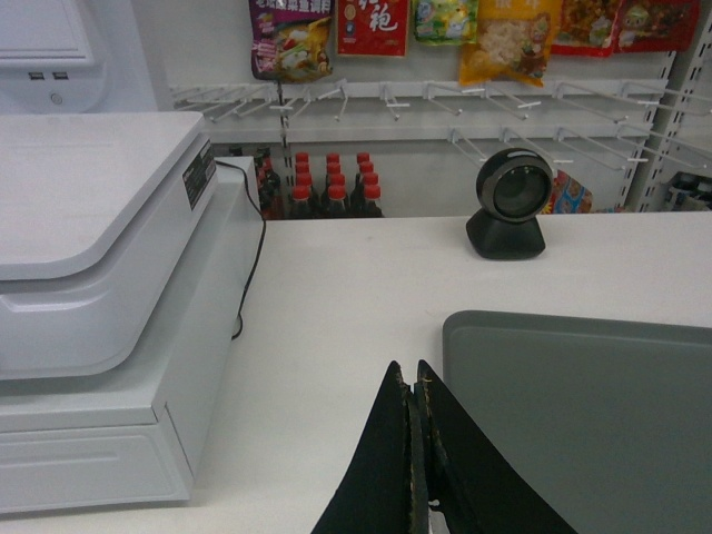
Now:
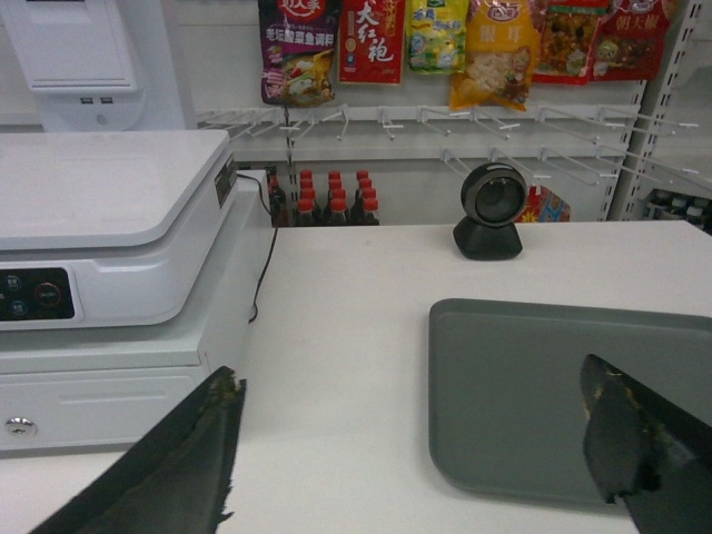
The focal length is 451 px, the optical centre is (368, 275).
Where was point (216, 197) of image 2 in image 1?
[185, 196]
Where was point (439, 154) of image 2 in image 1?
[447, 134]
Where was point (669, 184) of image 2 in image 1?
[700, 168]
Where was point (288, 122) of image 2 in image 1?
[282, 100]
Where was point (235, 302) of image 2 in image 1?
[211, 323]
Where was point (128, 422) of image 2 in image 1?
[72, 487]
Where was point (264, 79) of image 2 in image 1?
[254, 51]
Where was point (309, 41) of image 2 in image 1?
[304, 8]
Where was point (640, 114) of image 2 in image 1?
[667, 89]
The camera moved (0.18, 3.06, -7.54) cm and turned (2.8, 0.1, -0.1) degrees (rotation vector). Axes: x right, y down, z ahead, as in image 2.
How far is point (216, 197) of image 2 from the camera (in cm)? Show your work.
Same point in image 1: (185, 196)
Lens distortion: small
With the camera's turn undone = (185, 196) rotated by (-2.8, -0.1, 0.1) degrees = (186, 218)
Parallax in x = 186 - 216 = -30 px
Pixels from centre = 186 - 368 = -182 px
Depth = (focal length * move right - pixels from centre * move ahead) / parallax = (451 * 0.18 - (-182) * (-7.54)) / (-30) = (81.18 - 1372.28) / (-30) = -1291.1 / (-30) = 43.0 cm
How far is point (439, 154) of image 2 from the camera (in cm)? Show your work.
Same point in image 1: (447, 134)
Lens distortion: small
With the camera's turn undone = (447, 134) rotated by (-2.8, -0.1, 0.1) degrees = (445, 158)
Parallax in x = 445 - 439 = 6 px, too small to triangulate
Depth: about 112.6 cm
